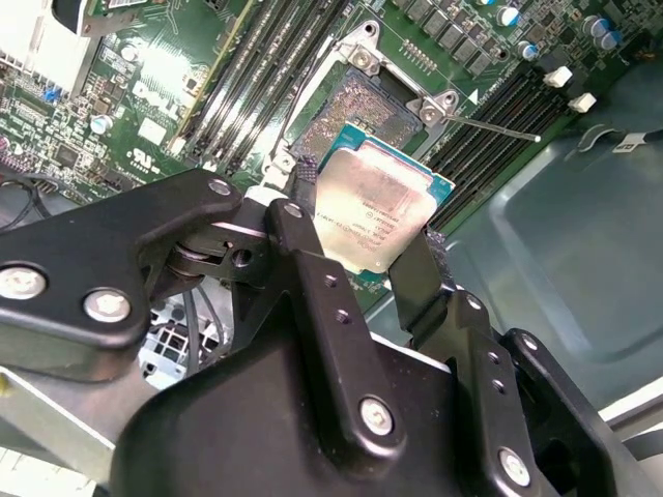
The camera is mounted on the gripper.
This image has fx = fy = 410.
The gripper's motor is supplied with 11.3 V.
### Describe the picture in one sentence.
A black robotic gripper holds a CPU near an open socket on a green motherboard.

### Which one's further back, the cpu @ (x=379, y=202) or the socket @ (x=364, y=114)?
the socket

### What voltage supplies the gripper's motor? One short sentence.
The gripper's motor is supplied with 11.3 V.

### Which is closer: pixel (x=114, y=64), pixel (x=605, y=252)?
pixel (x=605, y=252)

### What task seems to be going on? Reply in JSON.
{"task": "installing or removing a CPU at a motherboard socket"}

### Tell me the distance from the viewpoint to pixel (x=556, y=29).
7.9 inches

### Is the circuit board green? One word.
Yes

